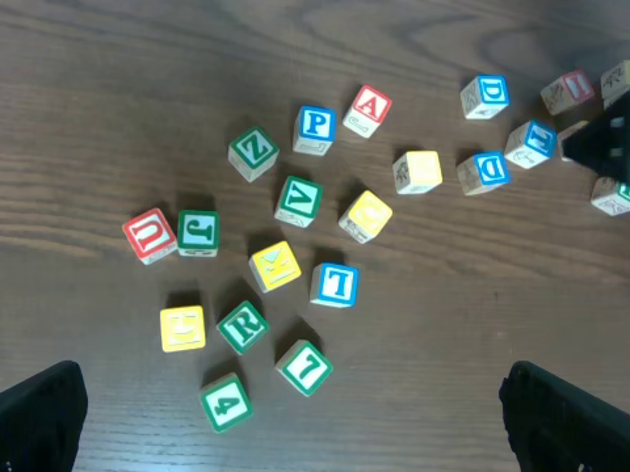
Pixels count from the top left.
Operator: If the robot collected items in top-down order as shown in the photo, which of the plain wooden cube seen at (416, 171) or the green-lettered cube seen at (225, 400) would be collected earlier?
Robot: The plain wooden cube
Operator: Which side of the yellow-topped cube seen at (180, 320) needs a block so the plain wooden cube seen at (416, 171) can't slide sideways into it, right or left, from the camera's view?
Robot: Right
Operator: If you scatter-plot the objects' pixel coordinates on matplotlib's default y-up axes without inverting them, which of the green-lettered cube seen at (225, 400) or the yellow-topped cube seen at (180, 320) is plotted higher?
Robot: The green-lettered cube
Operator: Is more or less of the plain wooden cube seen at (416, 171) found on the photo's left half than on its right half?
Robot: Less
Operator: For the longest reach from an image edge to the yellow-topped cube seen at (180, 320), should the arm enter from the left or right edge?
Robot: Right
